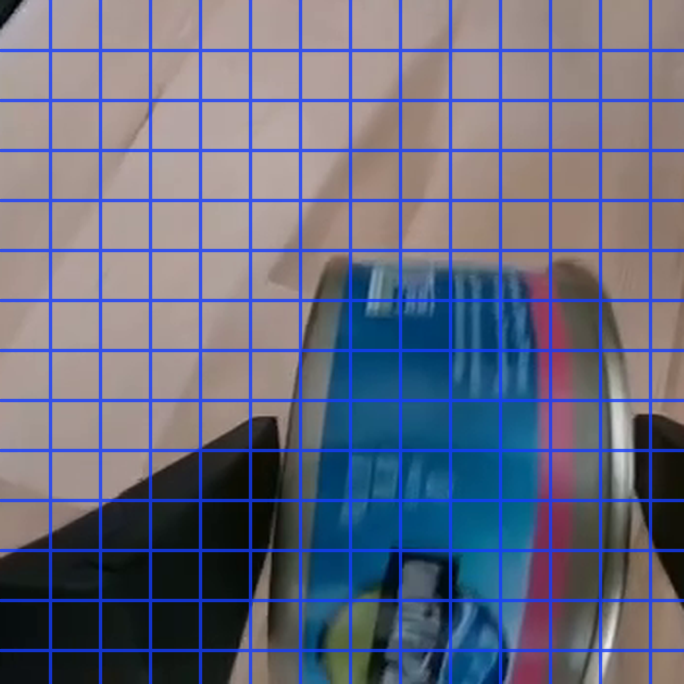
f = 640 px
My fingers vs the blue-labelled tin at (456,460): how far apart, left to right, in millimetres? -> left: 4 millimeters
